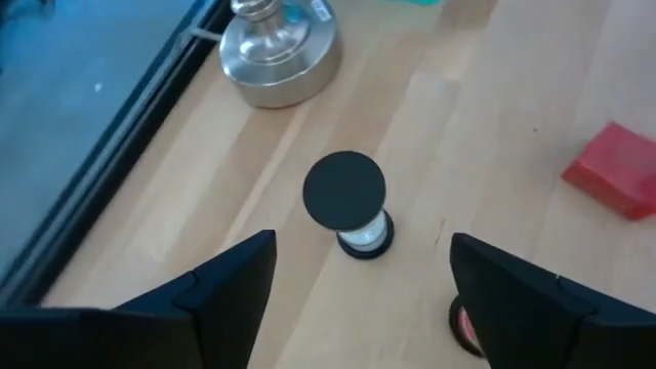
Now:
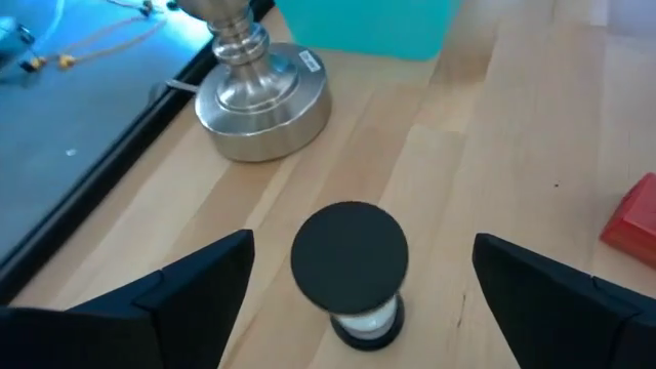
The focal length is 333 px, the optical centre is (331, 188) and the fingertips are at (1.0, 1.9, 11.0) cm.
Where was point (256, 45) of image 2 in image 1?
[272, 1]
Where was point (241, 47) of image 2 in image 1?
[258, 4]
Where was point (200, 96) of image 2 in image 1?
[223, 49]
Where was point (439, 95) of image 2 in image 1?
[441, 42]
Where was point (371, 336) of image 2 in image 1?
[366, 248]
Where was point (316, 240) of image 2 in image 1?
[320, 184]
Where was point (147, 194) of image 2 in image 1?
[186, 137]
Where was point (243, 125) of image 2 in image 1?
[264, 76]
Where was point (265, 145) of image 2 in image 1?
[284, 93]
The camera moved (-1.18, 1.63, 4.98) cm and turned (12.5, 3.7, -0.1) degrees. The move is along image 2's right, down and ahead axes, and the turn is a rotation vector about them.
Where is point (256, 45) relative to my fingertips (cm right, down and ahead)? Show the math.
Match in image 1: (272, 1)
Lens distortion: small
Without the rotation = (272, 1) rotated by (-12.5, -3.7, 0.1) degrees = (256, 86)
Parallax in y = 86 − 45 = 41 px
Pixels from centre = 86 − 188 = -102 px
Depth = (focal length × move down − pixels from centre × move ahead) ÷ parallax = (333 × 1.63 − (-102) × 4.98) ÷ 41 = (542.79 − (-507.96)) ÷ 41 = 1050.75 ÷ 41 = 25.6 cm
Right of the camera = (x − centre x) × depth ÷ focal length = (256 − 331) × 25.6 ÷ 333 = -5.8 cm
Down from the camera = (y − centre y) × depth ÷ focal length = (45 − 188) × 25.6 ÷ 333 = -11.0 cm
From the fingertips = (right, down, depth) − fingertips = (-5.8, -11.0, 25.6) − (1.0, 1.9, 11.0) = (-6.8, -12.9, 14.6) cm
Between the fingers? no
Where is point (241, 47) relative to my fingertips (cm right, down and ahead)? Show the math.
Match in image 1: (258, 4)
Lens distortion: small
Without the rotation = (258, 4) rotated by (-12.5, -3.7, 0.1) degrees = (243, 88)
Parallax in y = 88 − 47 = 41 px
Pixels from centre = 88 − 188 = -100 px
Depth = (focal length × move down − pixels from centre × move ahead) ÷ parallax = (333 × 1.63 − (-100) × 4.98) ÷ 41 = (542.79 − (-498)) ÷ 41 = 1040.79 ÷ 41 = 25.4 cm
Right of the camera = (x − centre x) × depth ÷ focal length = (241 − 331) × 25.4 ÷ 333 = -6.9 cm
Down from the camera = (y − centre y) × depth ÷ focal length = (47 − 188) × 25.4 ÷ 333 = -10.8 cm
From the fingertips = (right, down, depth) − fingertips = (-6.9, -10.8, 25.4) − (1.0, 1.9, 11.0) = (-7.9, -12.7, 14.4) cm
Between the fingers? no
